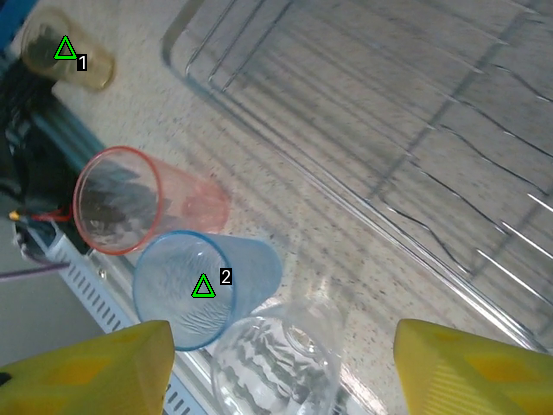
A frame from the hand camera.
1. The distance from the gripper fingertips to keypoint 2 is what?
around 24.4 centimeters
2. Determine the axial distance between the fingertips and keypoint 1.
around 35.2 centimeters
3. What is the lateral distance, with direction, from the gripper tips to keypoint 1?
24.3 centimeters left
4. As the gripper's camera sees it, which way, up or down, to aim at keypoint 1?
up
